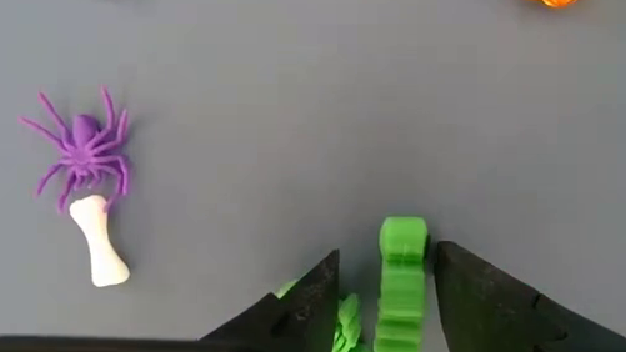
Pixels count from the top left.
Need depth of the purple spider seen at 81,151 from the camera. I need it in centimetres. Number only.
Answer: 11.2
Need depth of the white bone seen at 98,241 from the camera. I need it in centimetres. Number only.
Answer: 11.3
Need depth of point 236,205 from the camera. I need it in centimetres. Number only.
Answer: 11.3
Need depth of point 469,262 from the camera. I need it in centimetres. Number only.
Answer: 8.6
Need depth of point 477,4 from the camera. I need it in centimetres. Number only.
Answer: 10.2
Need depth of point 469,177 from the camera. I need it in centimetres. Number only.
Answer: 10.5
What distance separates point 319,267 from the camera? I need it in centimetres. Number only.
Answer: 8.8
